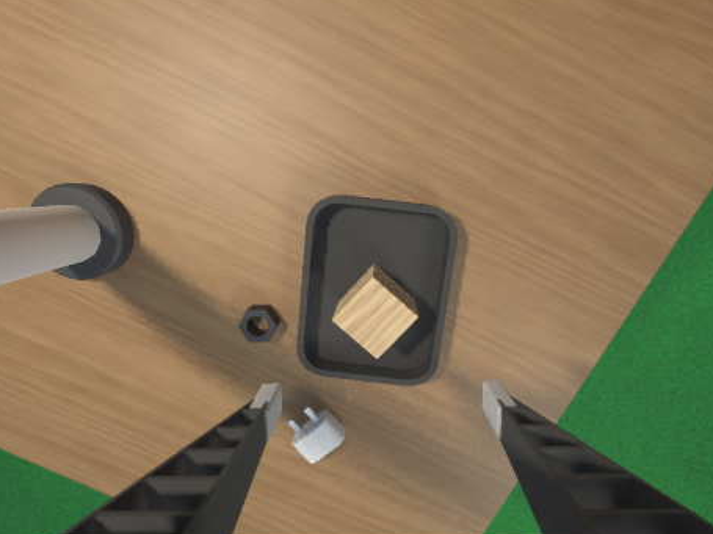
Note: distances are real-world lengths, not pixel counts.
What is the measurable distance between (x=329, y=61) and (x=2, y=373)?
46.4 cm

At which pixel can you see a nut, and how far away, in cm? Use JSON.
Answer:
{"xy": [254, 331], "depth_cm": 37.1}

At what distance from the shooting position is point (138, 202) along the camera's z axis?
1.179 feet

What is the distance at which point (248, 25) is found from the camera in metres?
0.317

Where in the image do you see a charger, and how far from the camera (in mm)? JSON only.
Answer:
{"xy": [317, 434], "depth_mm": 371}

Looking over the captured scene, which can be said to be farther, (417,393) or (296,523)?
(296,523)

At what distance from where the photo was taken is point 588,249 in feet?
1.107

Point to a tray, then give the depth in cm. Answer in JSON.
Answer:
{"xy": [348, 257], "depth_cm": 35.3}

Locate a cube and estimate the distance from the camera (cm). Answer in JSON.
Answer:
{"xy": [375, 312], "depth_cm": 30.9}

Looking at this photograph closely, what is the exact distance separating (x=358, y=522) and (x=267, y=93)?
1.487ft

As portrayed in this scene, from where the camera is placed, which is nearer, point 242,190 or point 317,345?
point 242,190

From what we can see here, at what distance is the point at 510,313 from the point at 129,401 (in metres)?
0.403

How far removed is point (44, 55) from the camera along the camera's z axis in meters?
0.336

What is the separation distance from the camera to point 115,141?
348 mm

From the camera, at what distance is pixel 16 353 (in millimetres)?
405

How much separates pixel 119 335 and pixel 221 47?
11.71 inches

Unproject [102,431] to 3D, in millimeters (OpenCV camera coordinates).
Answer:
(-273, 177, 419)

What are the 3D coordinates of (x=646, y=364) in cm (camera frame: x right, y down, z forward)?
(99.5, 33.1, 125.1)

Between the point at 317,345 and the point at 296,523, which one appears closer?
the point at 317,345

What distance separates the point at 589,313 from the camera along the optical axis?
0.351 meters

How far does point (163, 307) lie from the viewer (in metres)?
0.382
